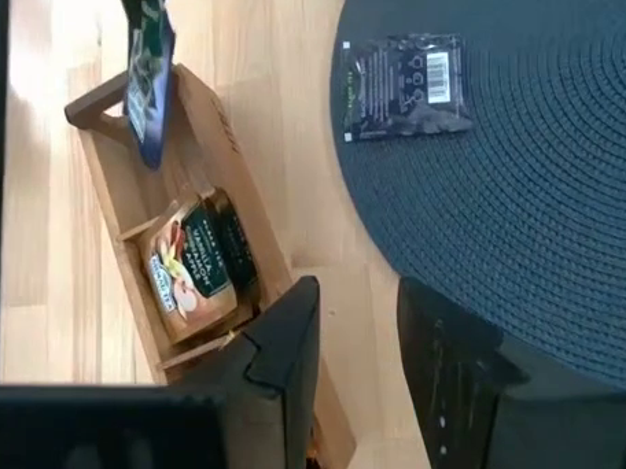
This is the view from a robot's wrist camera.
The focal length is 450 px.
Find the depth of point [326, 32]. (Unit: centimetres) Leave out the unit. 29.2
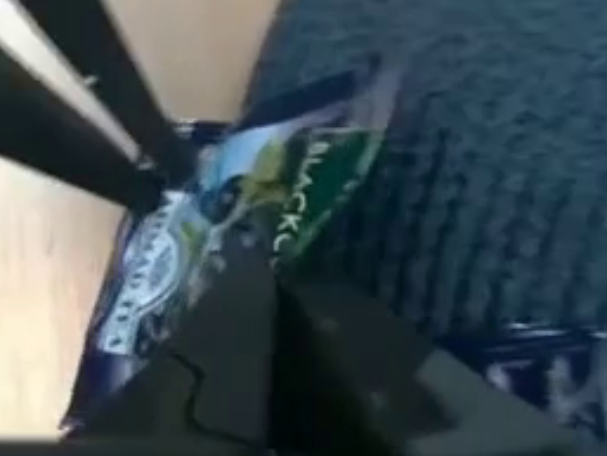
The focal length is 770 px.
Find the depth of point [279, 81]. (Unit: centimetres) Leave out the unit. 14.2
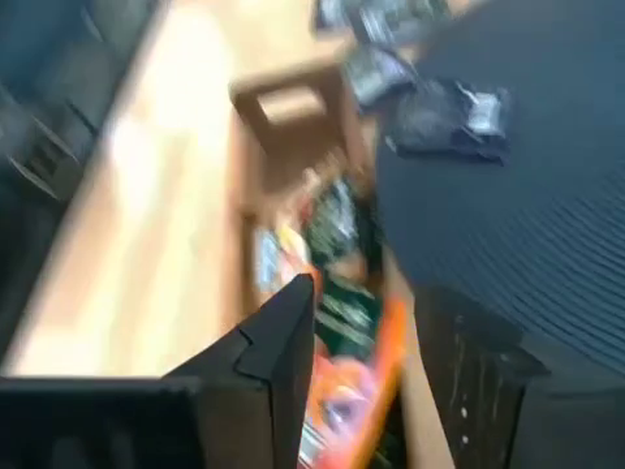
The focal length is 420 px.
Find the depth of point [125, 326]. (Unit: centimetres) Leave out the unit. 27.2
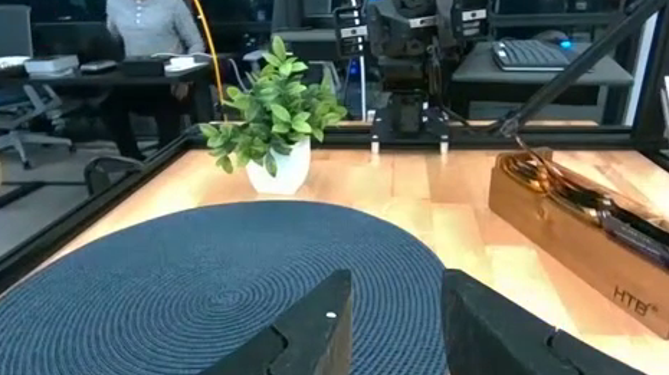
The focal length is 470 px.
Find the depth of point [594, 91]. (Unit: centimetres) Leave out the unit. 90.8
